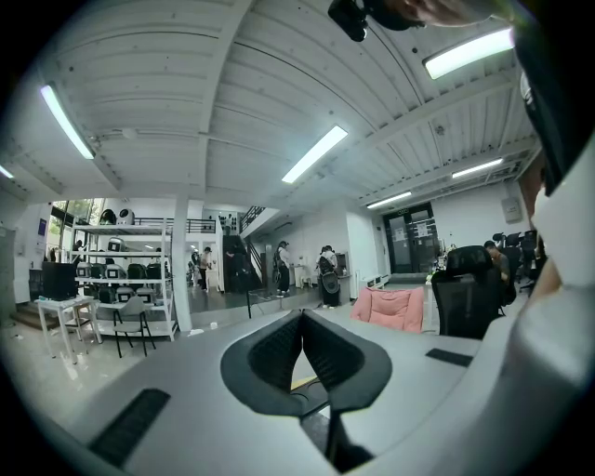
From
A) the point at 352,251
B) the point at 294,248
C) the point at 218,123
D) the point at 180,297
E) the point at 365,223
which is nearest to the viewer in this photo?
the point at 218,123

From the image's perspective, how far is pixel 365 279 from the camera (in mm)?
3572

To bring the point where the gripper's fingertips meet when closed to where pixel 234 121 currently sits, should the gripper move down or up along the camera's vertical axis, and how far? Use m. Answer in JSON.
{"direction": "up", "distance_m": 1.503}

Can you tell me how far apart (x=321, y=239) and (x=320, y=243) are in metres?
0.12

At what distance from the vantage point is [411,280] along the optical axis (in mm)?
4258

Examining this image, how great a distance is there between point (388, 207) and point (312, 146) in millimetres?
4364

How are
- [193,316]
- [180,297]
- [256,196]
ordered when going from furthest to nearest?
1. [256,196]
2. [193,316]
3. [180,297]

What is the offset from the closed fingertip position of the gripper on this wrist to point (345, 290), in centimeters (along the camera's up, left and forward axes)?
(-136.8, -121.8, 356.7)

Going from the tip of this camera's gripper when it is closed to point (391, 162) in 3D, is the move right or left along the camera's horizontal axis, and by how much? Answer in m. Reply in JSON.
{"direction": "right", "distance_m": 1.780}

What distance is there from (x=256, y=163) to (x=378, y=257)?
4605mm

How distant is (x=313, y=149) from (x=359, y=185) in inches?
87.31

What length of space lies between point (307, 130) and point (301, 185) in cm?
149.4

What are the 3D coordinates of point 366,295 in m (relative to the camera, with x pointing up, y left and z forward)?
(-0.600, -0.703, 1.373)

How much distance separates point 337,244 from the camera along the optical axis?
3.89 m

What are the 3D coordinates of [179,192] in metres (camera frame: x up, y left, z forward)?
(0.950, 2.474, 2.281)

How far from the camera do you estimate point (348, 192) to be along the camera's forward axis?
11.989 ft

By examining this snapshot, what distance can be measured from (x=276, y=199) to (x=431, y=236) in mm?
5222

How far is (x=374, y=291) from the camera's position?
1.36m

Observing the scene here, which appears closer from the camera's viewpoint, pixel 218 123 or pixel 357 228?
pixel 218 123

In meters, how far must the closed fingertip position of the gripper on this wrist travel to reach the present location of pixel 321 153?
1.86

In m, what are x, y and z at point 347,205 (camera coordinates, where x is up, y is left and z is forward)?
(0.950, -1.312, 3.837)

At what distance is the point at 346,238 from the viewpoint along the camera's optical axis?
3.70m

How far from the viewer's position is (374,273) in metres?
4.16

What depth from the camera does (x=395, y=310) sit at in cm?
111.0

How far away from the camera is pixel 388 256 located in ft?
16.13

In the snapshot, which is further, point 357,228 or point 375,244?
point 375,244

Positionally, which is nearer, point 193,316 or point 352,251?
point 193,316
